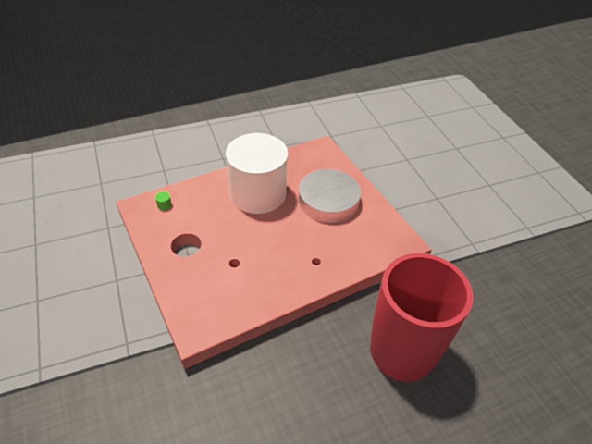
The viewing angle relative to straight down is 42°.
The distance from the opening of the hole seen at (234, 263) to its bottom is 0.9 centimeters.
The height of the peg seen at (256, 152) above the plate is 4.2 centimeters.
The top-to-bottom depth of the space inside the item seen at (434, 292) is 6.4 centimeters.
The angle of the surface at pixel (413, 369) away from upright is 4°.
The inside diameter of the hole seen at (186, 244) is 2.2 centimeters.
